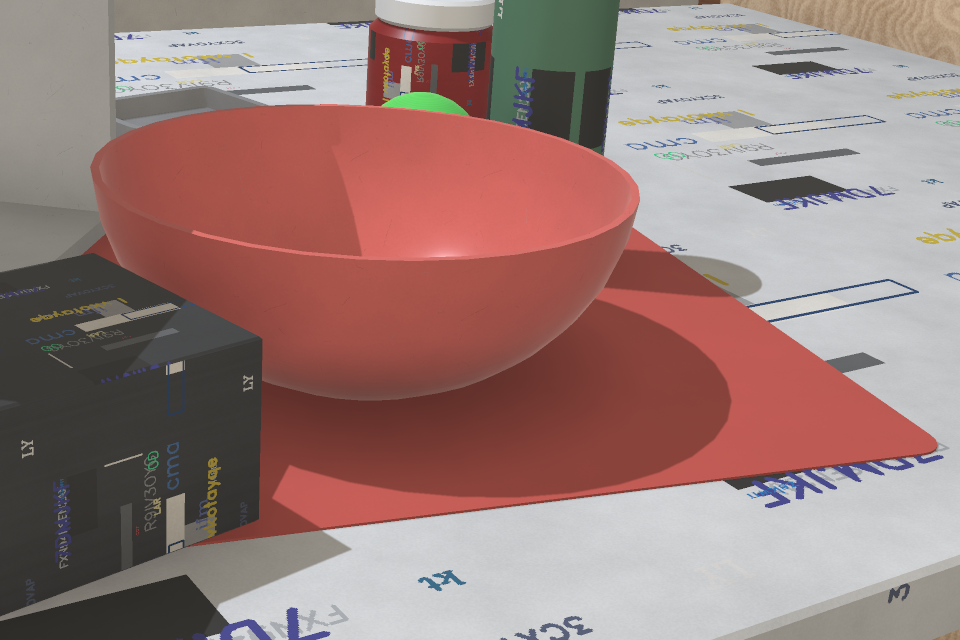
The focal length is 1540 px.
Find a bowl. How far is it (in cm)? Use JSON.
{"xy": [369, 210], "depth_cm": 65.0}
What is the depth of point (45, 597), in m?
0.412
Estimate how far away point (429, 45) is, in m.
0.770
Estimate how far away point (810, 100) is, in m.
1.062
